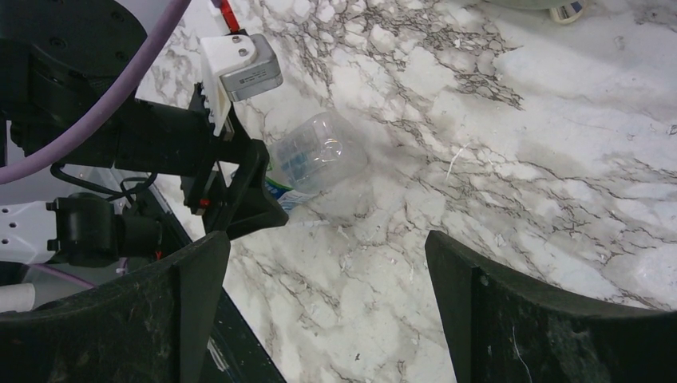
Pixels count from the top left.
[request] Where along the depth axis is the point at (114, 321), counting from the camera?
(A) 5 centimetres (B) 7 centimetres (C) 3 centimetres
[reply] (B)
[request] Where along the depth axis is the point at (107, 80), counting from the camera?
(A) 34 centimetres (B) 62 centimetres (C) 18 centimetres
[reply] (C)
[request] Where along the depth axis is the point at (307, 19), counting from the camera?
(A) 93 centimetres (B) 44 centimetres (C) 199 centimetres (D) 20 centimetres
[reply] (B)
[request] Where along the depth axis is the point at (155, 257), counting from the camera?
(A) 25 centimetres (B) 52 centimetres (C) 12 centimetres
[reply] (B)
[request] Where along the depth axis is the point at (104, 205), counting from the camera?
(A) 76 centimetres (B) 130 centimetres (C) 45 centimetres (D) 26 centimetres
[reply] (C)
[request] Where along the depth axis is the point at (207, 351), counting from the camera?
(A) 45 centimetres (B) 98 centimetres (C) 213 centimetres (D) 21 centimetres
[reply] (A)
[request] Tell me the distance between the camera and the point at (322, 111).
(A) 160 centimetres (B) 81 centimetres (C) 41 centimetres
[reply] (C)
